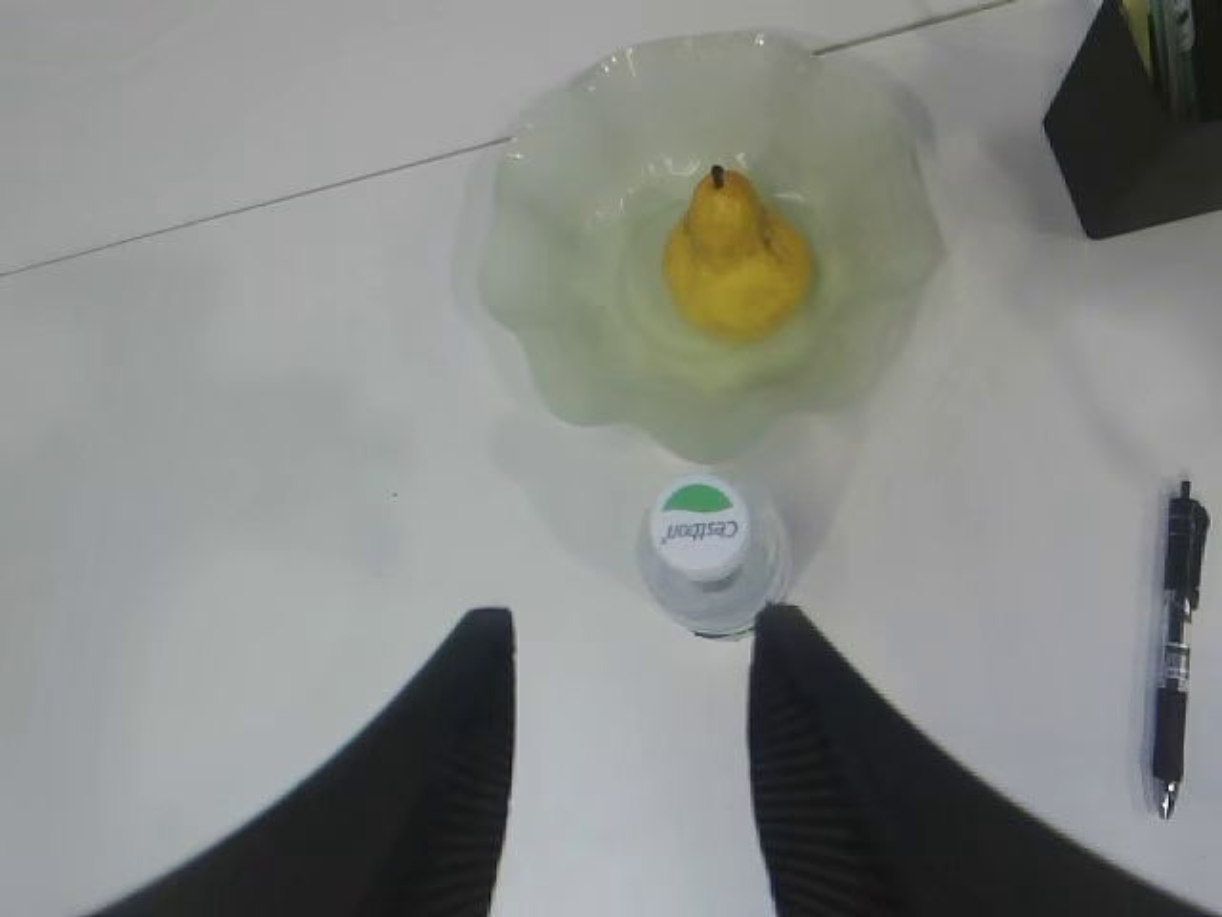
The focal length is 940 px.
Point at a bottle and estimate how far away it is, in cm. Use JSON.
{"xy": [715, 543], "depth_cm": 28.9}
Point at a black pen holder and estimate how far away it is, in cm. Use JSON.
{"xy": [1138, 170], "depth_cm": 41.3}
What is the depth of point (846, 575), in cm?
45.1
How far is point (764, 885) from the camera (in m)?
0.423
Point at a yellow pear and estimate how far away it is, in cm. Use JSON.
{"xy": [739, 266], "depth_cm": 43.0}
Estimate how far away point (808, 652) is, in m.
0.104
